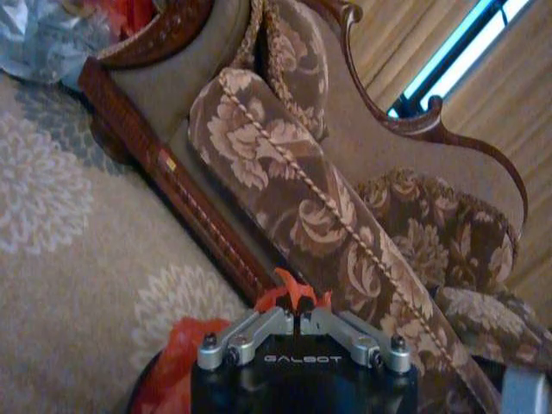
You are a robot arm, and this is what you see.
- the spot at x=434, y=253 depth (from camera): 1.34 m
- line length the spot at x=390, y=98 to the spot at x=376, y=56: 0.24 m
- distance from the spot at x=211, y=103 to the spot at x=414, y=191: 1.04 m
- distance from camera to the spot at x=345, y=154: 1.47 m
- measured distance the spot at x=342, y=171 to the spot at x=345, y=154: 0.07 m
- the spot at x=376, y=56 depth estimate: 1.96 m
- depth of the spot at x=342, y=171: 1.46 m
